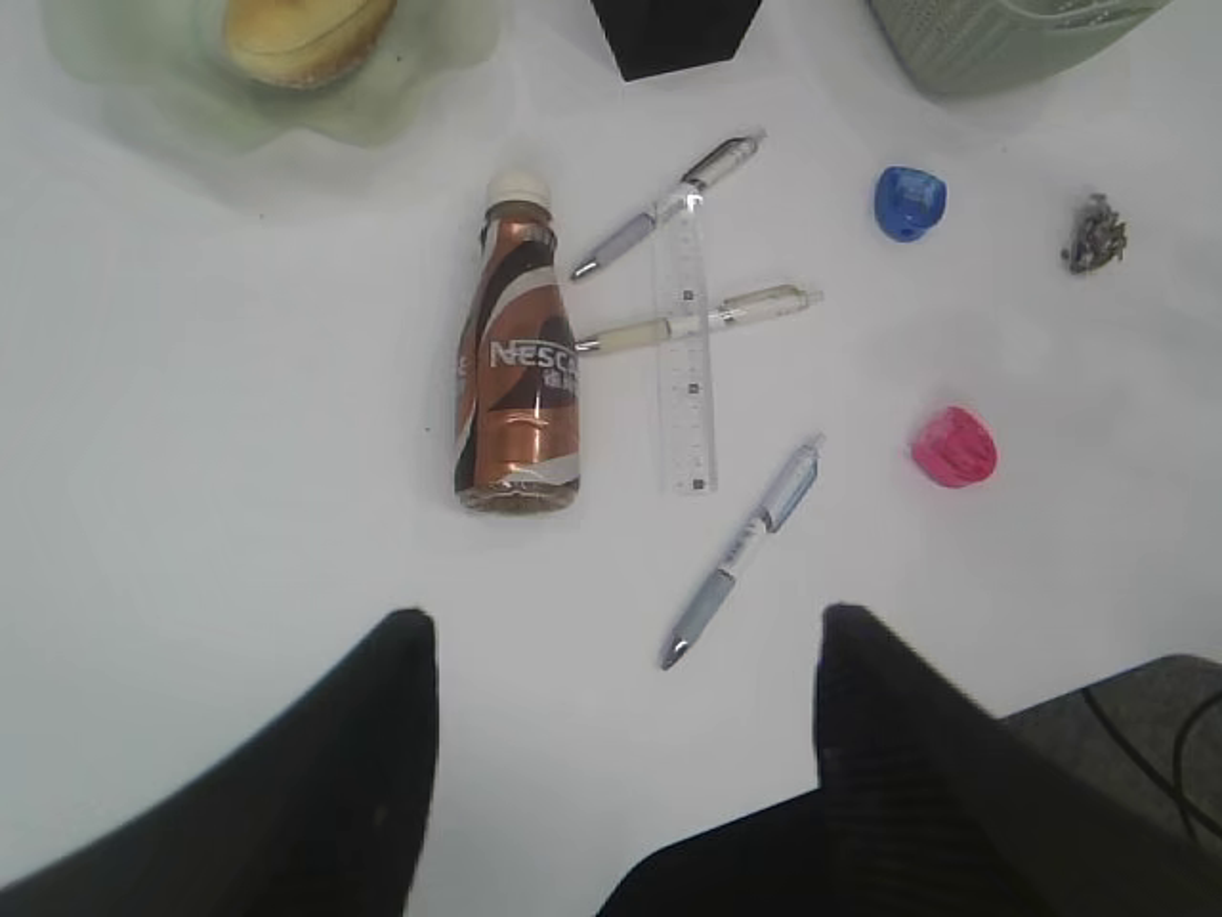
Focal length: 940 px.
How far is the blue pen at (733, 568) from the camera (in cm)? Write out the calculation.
Real size ≈ 14.8 cm
Edge pixels: (663, 668), (824, 440)
Size in pixels = √((824 - 663)² + (668 - 440)²) = 279 px
Distance from the camera = focal length · real size / size in pixels = 940 · 14.8 / 279 = 49.9 cm
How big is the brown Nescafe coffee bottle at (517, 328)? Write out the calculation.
Real size ≈ 16.5 cm
Edge pixels: (517, 172), (517, 512)
Size in pixels = 512 - 172 = 340 px
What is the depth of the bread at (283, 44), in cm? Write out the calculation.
Real size ≈ 7.3 cm
Edge pixels: (226, 44), (375, 44)
Size in pixels = 375 - 226 = 149 px
Distance from the camera = focal length · real size / size in pixels = 940 · 7.3 / 149 = 46.1 cm
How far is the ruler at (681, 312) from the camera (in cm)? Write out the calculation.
Real size ≈ 16.3 cm
Edge pixels: (676, 196), (691, 494)
Size in pixels = √((691 - 676)² + (494 - 196)²) = 298 px
Distance from the camera = focal length · real size / size in pixels = 940 · 16.3 / 298 = 51.4 cm
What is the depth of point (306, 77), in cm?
45.1
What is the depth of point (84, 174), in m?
0.45
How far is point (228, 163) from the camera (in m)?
0.47
